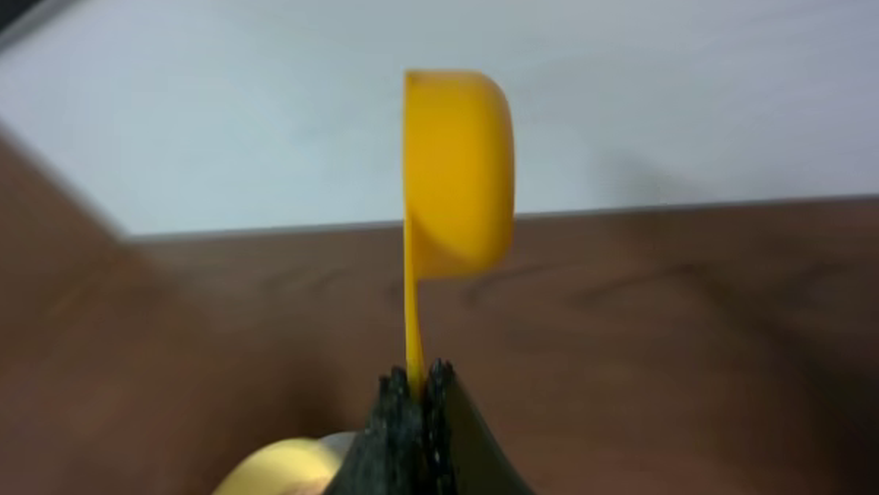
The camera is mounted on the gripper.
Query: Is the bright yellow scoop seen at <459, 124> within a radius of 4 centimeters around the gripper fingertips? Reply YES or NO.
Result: NO.
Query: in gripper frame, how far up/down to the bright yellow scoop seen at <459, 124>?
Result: Up: 4.9 centimeters.
